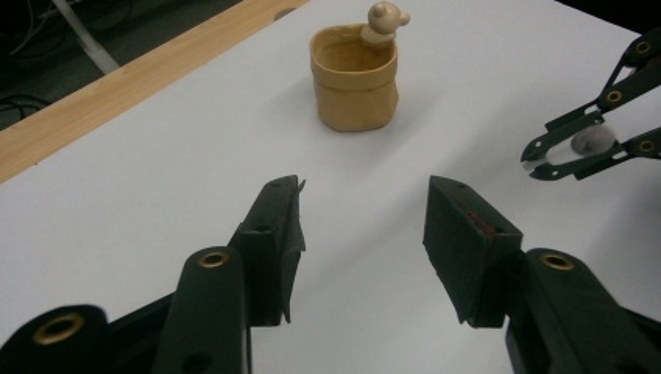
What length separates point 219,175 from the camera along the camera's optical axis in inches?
12.69

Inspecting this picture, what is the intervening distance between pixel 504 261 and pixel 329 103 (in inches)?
10.16

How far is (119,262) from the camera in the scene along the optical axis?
281 millimetres

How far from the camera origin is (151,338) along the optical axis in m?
0.064

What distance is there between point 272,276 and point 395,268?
214mm

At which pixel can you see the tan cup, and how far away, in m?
(354, 77), 0.279 m

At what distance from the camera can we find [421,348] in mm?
245

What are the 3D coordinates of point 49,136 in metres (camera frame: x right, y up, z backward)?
(-0.315, 0.057, -0.376)

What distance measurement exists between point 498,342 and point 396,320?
7.4 centimetres

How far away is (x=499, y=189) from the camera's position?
30.9 cm

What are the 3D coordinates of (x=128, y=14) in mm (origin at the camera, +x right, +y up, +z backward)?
(-966, 825, -1603)

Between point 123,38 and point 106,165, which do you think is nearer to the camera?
point 106,165

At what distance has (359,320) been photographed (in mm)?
255

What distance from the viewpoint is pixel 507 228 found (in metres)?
0.074

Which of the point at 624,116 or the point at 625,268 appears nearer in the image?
the point at 625,268

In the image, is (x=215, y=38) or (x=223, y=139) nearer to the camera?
(x=223, y=139)

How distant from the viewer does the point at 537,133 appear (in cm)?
33.9

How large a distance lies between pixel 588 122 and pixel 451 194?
4.93 inches
